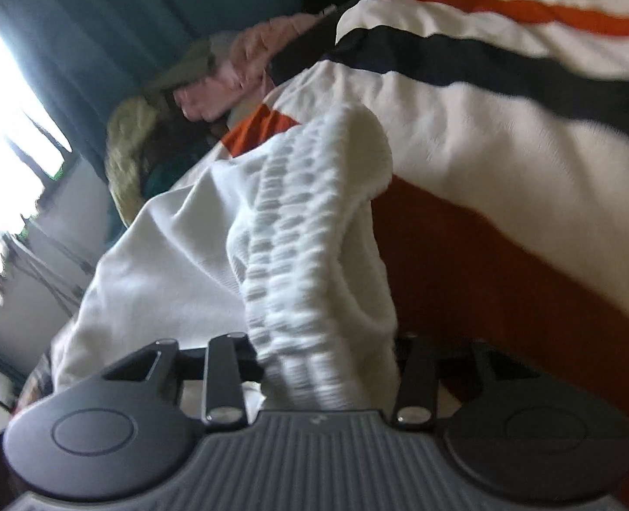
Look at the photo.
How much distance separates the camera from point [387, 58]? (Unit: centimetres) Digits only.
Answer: 32.1
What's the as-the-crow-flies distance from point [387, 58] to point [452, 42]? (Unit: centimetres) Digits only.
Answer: 8.0
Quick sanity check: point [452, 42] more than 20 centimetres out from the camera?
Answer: Yep.
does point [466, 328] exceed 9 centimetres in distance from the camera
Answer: Yep.
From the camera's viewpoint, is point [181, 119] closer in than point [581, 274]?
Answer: Nope.
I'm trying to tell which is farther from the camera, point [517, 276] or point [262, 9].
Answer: point [262, 9]
